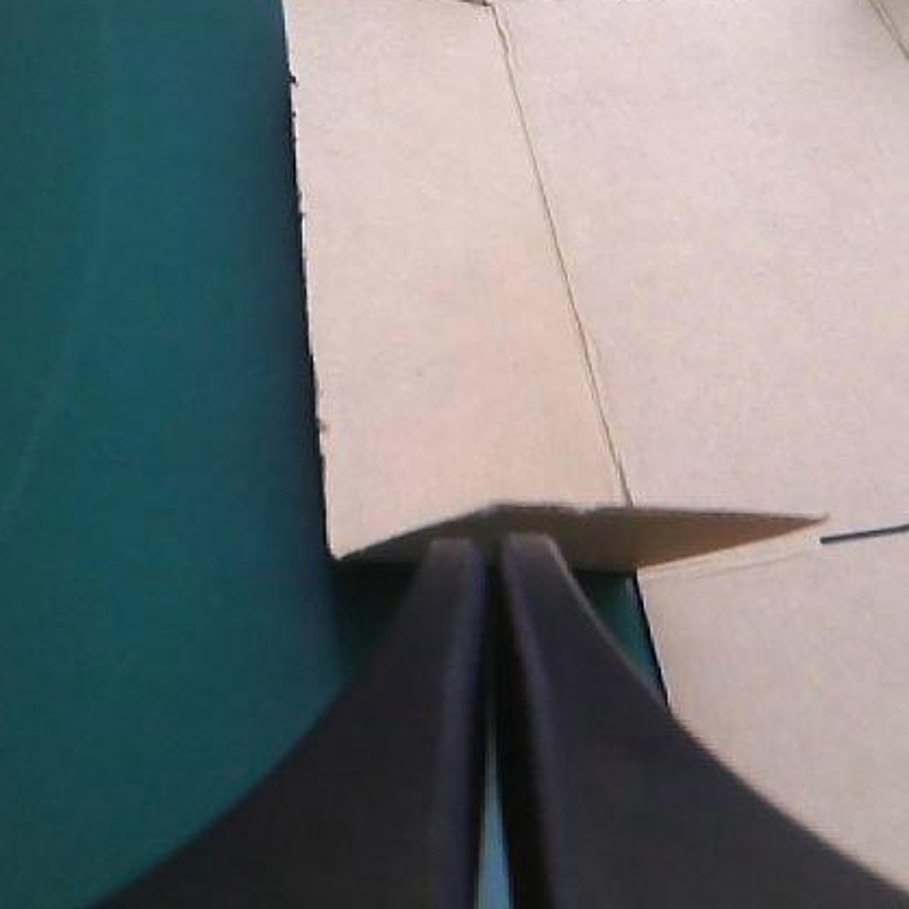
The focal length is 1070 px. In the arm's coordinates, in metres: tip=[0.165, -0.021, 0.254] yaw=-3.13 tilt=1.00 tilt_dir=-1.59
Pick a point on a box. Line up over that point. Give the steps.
Box: at (777, 235)
Spot straight below the gripper: (462, 907)
Error right in the image ≈ 0.123 m
Error up in the image ≈ 0.226 m
Image right, in the arm's axes = (cos(yaw), sin(yaw)) = (cos(-3.13), sin(-3.13)) = (-1.000, -0.012)
Image up, in the arm's axes = (-sin(yaw), cos(yaw)) = (0.012, -1.000)
Move = error right * image right + error up * image up = 0.123 * (-1.000, -0.012) + 0.226 * (0.012, -1.000) = (-0.120, -0.227) m
Goal = tip + move = (0.165, -0.021) + (-0.120, -0.227) = (0.045, -0.248) m
Distance to move = sqrt((-0.120)^2 + (-0.227)^2) = 0.257 m
Lined up already (within 0.02 m)? 0.257 >= 0.02, so no
